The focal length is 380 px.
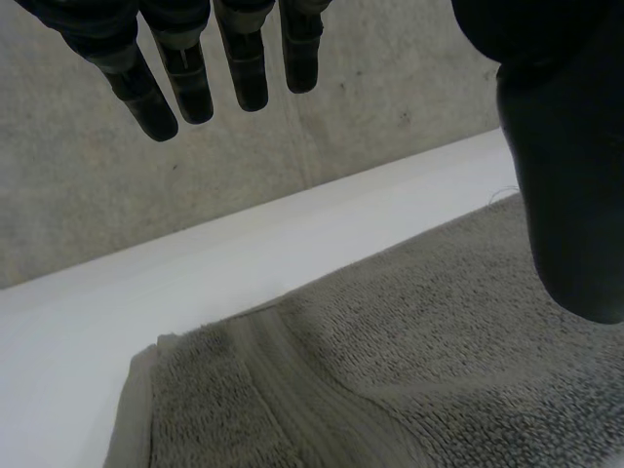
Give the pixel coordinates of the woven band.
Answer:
[284,391]

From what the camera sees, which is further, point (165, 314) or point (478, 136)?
point (478, 136)

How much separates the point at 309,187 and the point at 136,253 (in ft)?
0.997

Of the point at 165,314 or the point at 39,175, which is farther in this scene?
the point at 39,175

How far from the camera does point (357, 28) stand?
25.29 inches

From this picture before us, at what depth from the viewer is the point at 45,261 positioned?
568 millimetres

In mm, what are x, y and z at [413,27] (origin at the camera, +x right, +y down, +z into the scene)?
(179, -373, 676)

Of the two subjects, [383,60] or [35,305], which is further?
[383,60]

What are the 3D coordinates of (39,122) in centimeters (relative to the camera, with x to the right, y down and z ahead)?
(-37.8, -15.9, 52.3)

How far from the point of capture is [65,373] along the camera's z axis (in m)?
0.316

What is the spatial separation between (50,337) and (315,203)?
0.370 m

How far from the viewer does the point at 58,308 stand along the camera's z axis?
43.5cm

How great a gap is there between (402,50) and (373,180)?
10.00 inches

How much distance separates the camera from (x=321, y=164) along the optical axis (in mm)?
681

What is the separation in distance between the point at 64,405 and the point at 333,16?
63.6 cm

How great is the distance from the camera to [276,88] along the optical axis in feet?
2.041

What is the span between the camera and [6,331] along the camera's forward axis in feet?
1.342

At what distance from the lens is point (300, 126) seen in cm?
65.2
